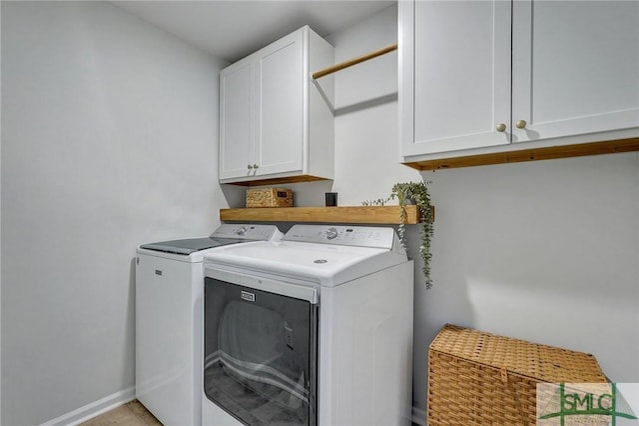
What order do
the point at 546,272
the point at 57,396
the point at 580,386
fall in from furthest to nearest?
1. the point at 57,396
2. the point at 546,272
3. the point at 580,386

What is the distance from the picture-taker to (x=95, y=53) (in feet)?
5.78

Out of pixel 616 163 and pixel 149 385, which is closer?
pixel 616 163

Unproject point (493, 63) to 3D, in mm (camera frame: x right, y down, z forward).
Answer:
(687, -588, 1174)

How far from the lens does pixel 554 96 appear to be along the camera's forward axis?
1067mm

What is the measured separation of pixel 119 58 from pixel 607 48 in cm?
241

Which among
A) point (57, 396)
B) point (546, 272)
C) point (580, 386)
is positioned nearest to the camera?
point (580, 386)

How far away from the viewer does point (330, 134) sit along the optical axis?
2.06 meters

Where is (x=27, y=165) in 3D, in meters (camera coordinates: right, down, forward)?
(-1.51, -0.24, 1.54)

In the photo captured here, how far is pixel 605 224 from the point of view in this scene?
1.25 metres

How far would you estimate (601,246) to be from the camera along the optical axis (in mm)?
1261

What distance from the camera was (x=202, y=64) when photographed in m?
2.32

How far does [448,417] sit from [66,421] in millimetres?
2037

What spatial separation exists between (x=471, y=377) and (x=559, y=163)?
1015mm

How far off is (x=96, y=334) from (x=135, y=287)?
0.32 meters

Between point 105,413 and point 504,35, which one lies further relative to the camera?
point 105,413

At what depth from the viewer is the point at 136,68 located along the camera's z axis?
194 cm

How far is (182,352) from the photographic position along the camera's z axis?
1.58 meters

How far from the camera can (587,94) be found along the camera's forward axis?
3.33 ft

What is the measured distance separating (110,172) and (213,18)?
3.87 ft

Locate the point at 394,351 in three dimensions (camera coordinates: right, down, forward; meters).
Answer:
(0.38, 0.69, 1.49)

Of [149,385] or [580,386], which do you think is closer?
[580,386]

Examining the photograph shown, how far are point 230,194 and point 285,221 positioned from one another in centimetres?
68
